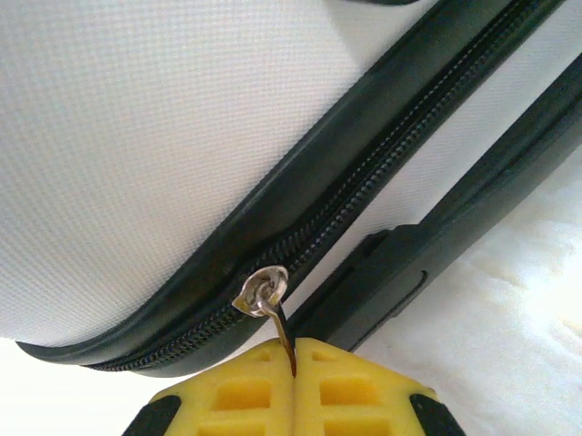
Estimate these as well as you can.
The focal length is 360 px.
foreground pick, pixel (130, 224) vs pixel (430, 247): Pixel (130, 224)
distance camera to pixel (454, 85): 79 mm
pixel (268, 72) depth: 61 mm
point-to-point distance pixel (454, 85)–pixel (430, 247): 45 mm
